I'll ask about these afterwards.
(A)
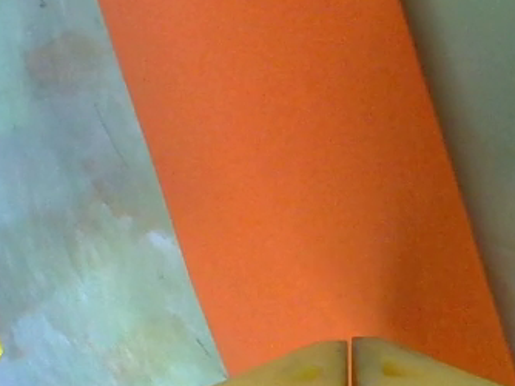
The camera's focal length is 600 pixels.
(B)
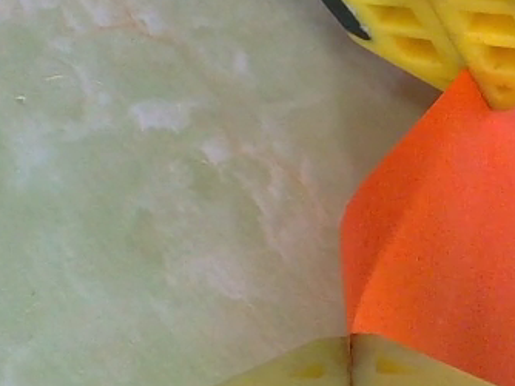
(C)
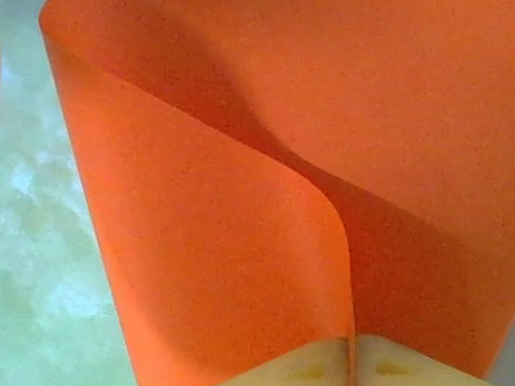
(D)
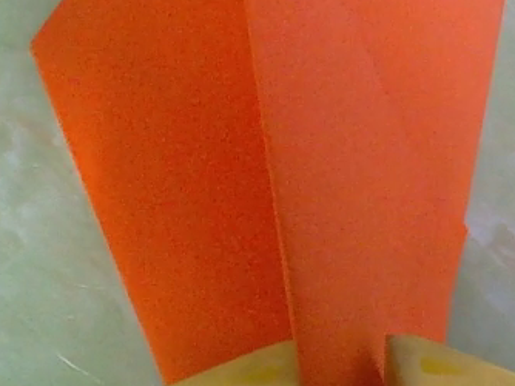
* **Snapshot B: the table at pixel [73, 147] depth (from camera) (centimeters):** 13.2
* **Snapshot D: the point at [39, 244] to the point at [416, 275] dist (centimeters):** 6.9
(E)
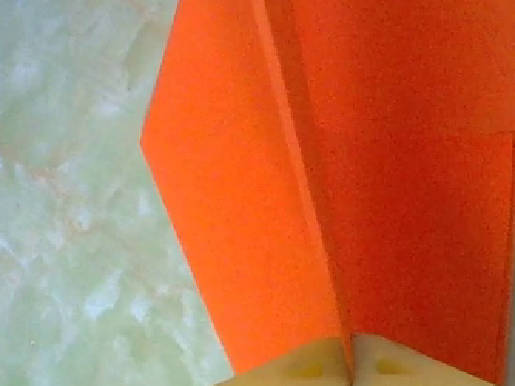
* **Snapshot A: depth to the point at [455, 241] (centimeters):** 9.0
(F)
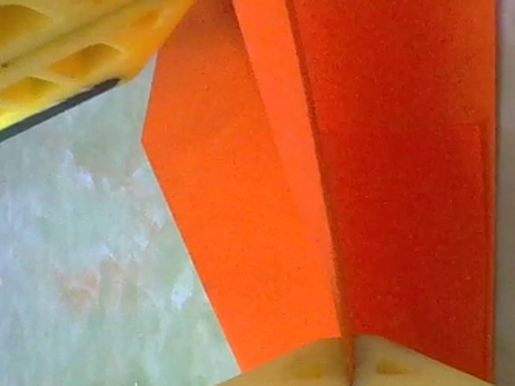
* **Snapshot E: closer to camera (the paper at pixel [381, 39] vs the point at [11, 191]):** paper at pixel [381, 39]
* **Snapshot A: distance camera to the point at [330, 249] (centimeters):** 11.5
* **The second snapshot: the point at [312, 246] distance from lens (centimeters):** 14.1
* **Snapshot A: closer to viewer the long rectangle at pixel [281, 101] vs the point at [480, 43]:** point at [480, 43]
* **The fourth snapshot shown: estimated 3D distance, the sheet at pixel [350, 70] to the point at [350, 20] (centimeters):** 0.9
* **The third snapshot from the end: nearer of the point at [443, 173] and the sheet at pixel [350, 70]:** sheet at pixel [350, 70]
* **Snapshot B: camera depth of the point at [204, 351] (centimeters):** 12.8
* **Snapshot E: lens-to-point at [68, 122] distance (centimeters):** 18.5
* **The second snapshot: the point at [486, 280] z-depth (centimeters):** 14.3
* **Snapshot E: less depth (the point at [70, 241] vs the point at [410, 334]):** point at [410, 334]
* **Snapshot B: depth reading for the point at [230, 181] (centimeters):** 14.0
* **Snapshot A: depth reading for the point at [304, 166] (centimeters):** 11.3
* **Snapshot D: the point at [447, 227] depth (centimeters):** 12.9
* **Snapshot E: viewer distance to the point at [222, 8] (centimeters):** 15.0
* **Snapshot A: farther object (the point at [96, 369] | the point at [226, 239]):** point at [96, 369]
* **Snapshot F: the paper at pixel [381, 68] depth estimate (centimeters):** 9.8
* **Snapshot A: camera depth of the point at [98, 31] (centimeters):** 16.3
